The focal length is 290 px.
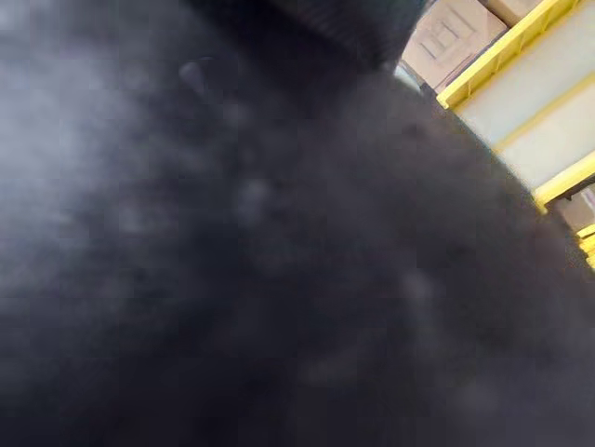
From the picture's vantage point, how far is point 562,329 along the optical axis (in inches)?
2.57

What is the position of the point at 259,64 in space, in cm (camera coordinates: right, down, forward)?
(-0.4, -3.0, 5.3)

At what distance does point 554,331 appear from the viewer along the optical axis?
0.075 meters

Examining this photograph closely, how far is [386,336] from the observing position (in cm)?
8.5

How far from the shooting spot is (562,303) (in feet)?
0.230

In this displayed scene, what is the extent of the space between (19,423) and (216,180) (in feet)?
0.121

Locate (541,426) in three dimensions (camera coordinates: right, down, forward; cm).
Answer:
(5.5, 4.0, 6.2)

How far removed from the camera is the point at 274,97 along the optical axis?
3.66 inches

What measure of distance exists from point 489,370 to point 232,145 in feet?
0.284

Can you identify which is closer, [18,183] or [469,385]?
[18,183]

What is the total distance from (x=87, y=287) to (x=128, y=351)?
0.034ft

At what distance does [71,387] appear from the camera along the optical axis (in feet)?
0.111

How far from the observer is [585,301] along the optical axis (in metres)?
0.071

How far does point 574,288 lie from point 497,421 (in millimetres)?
39

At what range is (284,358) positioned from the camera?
0.041 m

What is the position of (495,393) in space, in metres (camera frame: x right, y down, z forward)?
(0.054, 0.040, 0.075)

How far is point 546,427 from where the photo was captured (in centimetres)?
5.6

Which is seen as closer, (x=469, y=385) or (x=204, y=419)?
(x=204, y=419)

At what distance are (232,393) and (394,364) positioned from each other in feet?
0.172

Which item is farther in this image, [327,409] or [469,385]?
[469,385]
